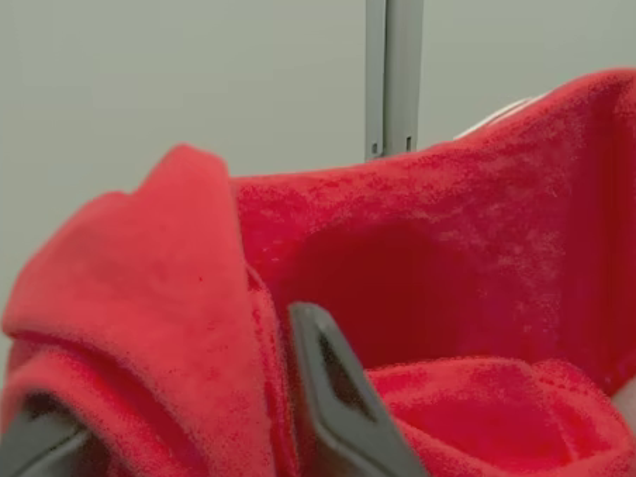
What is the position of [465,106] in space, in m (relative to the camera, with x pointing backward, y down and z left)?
(-0.813, -0.144, -0.156)

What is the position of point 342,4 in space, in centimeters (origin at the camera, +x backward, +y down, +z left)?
(-66.3, -21.3, -2.0)

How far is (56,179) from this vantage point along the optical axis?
0.492m

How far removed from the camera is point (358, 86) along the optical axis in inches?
27.72

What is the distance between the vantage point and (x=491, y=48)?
0.822 meters

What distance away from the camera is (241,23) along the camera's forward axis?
0.583 meters

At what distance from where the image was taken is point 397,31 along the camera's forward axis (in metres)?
0.723

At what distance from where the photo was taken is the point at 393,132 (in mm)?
756

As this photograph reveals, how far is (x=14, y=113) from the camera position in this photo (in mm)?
457

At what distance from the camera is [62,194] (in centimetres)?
49.8

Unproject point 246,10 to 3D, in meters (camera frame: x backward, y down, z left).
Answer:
(-0.585, -0.189, 0.060)

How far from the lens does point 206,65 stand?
22.35 inches
